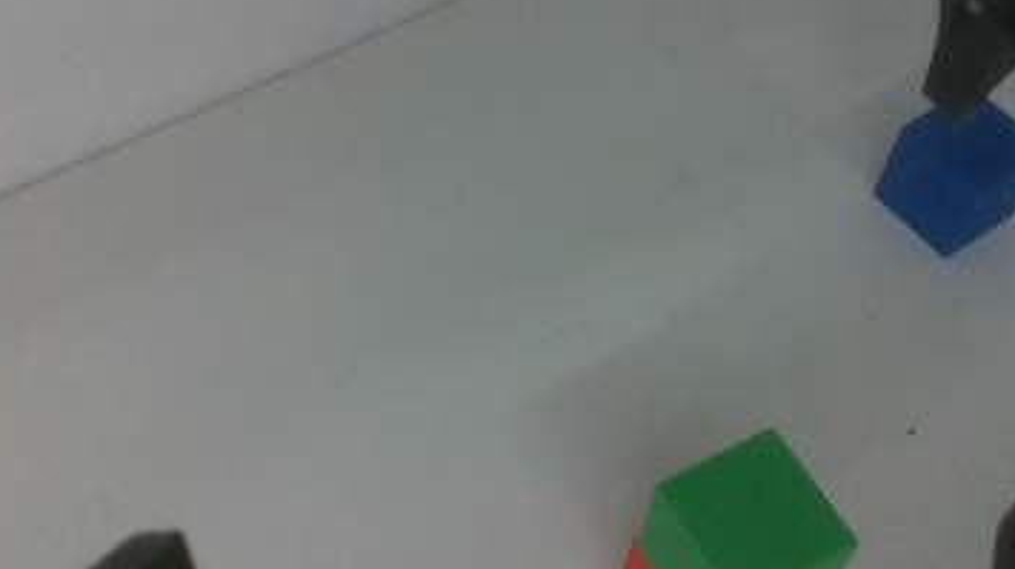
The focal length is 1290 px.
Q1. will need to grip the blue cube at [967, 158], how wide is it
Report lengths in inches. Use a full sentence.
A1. A gripper closing on the blue cube at [967, 158] needs an opening of about 2.7 inches.

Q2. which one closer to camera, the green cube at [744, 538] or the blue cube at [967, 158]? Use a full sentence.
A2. The green cube at [744, 538] and the blue cube at [967, 158] differ in depth, and the closer of them is the green cube.

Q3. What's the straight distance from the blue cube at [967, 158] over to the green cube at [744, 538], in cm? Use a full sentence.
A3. The distance of the blue cube at [967, 158] from the green cube at [744, 538] is about 27.1 centimeters.

